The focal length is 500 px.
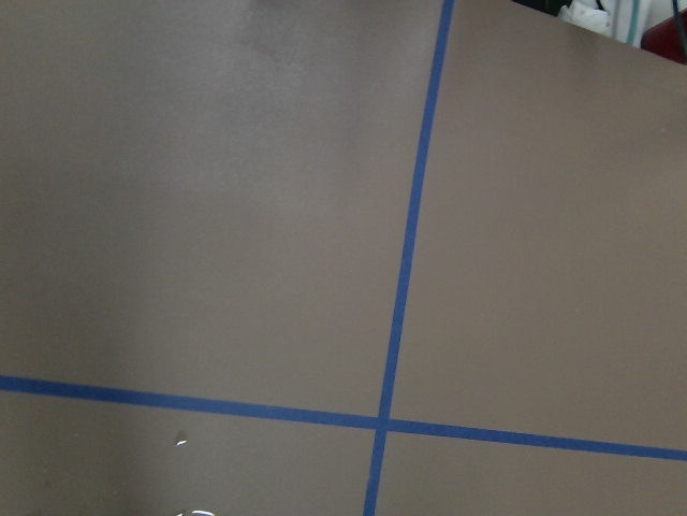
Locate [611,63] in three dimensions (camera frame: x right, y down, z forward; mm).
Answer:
(269, -193, 496)

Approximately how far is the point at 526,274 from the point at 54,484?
0.409 m

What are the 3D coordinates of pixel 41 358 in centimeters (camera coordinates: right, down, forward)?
(-20.9, 7.1, 34.2)

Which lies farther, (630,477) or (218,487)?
(630,477)

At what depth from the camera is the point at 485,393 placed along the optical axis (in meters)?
0.435

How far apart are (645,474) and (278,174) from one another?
17.71 inches

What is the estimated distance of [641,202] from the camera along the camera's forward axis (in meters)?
0.495

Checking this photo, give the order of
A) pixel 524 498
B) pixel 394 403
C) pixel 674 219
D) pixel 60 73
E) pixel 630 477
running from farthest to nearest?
pixel 674 219
pixel 630 477
pixel 524 498
pixel 394 403
pixel 60 73

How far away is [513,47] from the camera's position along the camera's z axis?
0.464 m

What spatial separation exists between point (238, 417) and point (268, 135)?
22.0 cm

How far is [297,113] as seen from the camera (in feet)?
1.320

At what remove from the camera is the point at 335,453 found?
395mm

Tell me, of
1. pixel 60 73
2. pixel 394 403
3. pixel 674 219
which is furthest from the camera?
pixel 674 219

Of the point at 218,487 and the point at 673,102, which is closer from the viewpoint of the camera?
the point at 218,487

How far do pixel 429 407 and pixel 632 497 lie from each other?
0.235 meters

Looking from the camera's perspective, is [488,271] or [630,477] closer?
[488,271]

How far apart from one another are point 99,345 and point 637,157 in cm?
51.7

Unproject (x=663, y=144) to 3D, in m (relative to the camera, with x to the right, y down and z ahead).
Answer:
(0.330, -0.115, 0.508)

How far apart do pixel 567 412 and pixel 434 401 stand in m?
0.136

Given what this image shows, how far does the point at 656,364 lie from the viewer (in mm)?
489

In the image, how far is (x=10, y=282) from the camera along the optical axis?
33.9 cm

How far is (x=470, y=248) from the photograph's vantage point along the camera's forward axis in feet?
1.441

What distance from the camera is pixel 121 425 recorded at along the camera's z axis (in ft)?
1.160
